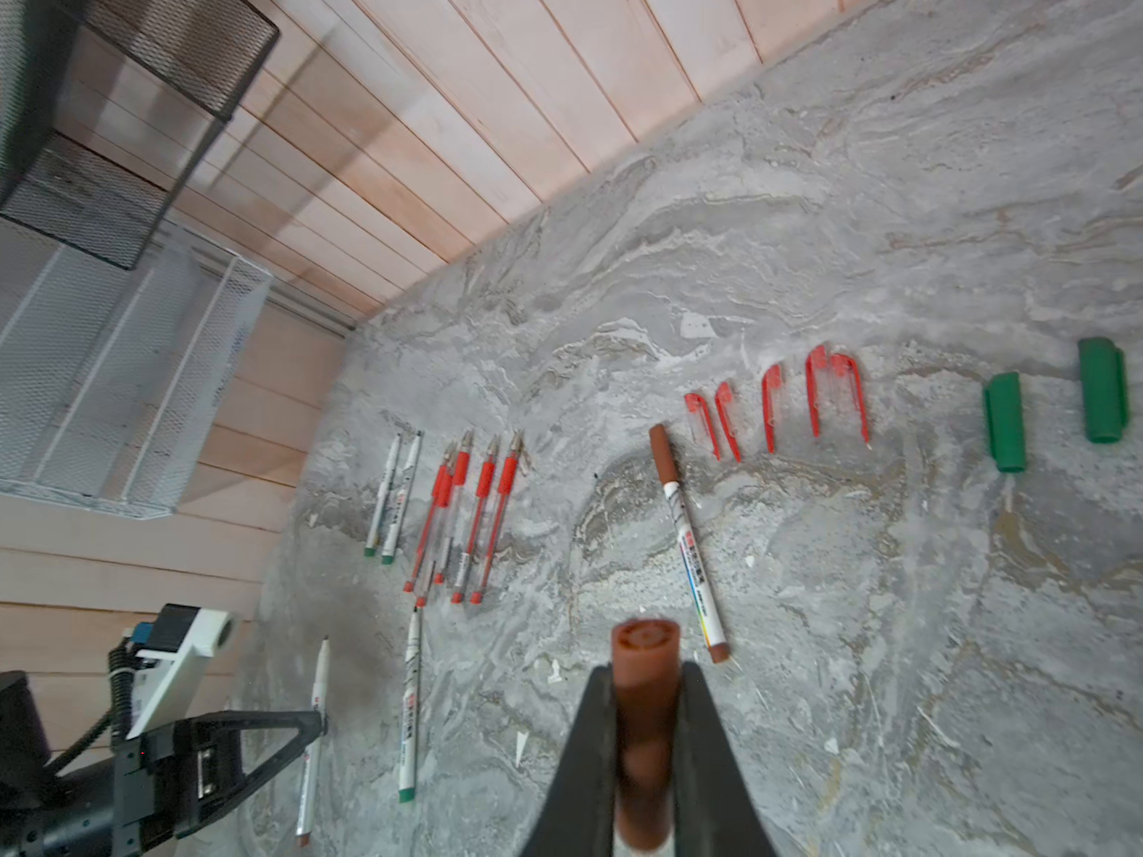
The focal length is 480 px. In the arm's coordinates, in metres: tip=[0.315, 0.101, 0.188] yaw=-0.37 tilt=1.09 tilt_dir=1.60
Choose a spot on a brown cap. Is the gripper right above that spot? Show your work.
Brown cap: pixel (667, 471)
Going straight down, the gripper lands at: (635, 691)
Offset right in the image ≈ -0.094 m (measured in the arm's xy plane; from this camera angle, the point appears right of the landing spot)
Offset up in the image ≈ 0.118 m
Image right, in the arm's axes = (cos(yaw), sin(yaw)) = (cos(-0.37), sin(-0.37)) = (0.932, -0.362)
Image up, in the arm's axes = (-sin(yaw), cos(yaw)) = (0.362, 0.932)
Move = offset right × image right + offset up × image up = -0.094 × (0.932, -0.362) + 0.118 × (0.362, 0.932) = (-0.045, 0.144) m
Goal = tip + move = (0.315, 0.101) + (-0.045, 0.144) = (0.270, 0.245) m
Distance to move = √((-0.045)² + 0.144²) = 0.151 m
Lined up (within 0.02 m)? 0.151 ≥ 0.02, so no
